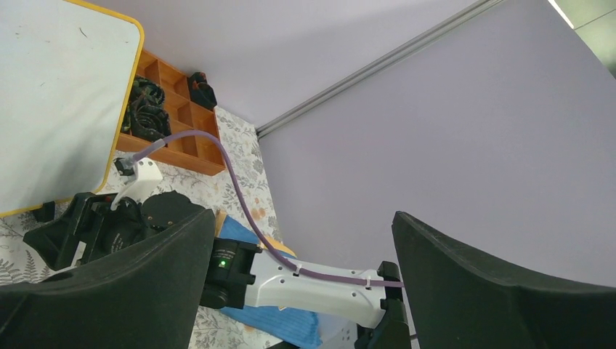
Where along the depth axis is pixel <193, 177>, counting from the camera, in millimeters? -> 749 millimeters.
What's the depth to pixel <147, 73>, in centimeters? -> 73.0 centimeters.
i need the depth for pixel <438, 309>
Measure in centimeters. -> 9.8 centimeters.
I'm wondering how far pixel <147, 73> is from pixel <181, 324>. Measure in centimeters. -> 76.7 centimeters.
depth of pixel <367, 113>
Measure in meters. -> 1.007 meters.
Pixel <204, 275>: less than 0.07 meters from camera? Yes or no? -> No.
